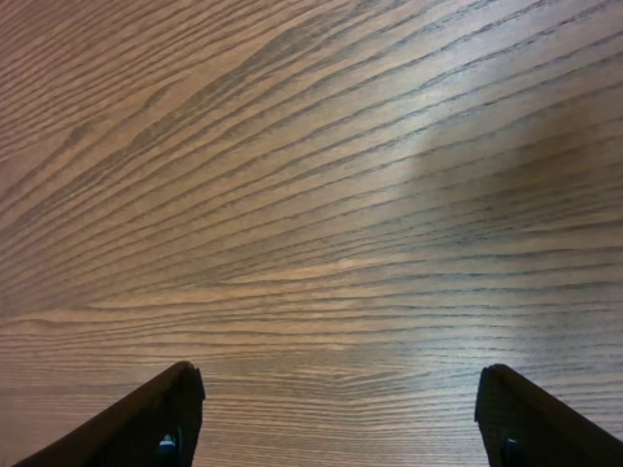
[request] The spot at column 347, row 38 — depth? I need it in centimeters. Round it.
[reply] The spot at column 347, row 38 sits about 19 centimeters away.
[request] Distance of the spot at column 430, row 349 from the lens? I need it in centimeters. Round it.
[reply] It's 23 centimeters away.
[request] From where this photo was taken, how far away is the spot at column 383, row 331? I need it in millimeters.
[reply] The spot at column 383, row 331 sits about 238 millimeters away.
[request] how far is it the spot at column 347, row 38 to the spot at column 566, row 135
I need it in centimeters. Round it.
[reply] The distance is about 11 centimeters.
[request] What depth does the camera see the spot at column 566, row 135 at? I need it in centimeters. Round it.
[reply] The spot at column 566, row 135 sits about 17 centimeters away.
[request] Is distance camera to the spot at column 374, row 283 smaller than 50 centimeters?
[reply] yes
